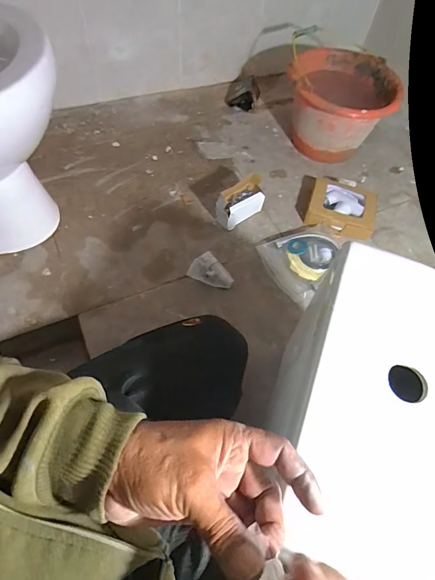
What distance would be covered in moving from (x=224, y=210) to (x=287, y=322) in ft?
1.00

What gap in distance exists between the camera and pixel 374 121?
2.985ft

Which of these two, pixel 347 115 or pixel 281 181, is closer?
pixel 347 115

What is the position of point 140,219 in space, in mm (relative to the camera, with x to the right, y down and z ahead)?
(-185, -170, 896)

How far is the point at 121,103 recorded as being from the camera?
1127 millimetres

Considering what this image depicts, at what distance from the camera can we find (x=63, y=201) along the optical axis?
944 mm

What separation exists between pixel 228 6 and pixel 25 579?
134.1 cm

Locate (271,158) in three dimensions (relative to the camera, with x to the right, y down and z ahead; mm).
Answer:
(149, -366, 1030)

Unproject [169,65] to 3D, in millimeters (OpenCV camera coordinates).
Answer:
(-157, -736, 1216)

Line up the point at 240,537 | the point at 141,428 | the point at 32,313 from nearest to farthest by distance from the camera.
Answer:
1. the point at 240,537
2. the point at 141,428
3. the point at 32,313

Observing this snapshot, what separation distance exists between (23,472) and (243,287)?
61.0 cm

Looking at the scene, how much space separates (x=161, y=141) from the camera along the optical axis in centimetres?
105.1

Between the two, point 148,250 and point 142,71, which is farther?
point 142,71

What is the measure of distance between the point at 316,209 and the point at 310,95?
26.9 cm

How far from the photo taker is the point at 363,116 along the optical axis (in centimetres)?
87.2

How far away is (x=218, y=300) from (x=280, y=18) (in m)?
0.94

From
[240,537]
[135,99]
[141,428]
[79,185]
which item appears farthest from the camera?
[135,99]

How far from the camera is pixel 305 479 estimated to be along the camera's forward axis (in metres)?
0.27

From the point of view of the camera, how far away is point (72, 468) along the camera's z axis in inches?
9.53

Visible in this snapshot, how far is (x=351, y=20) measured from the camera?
1.22m

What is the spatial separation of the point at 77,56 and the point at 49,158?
11.95 inches

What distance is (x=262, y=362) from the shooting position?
0.76 m
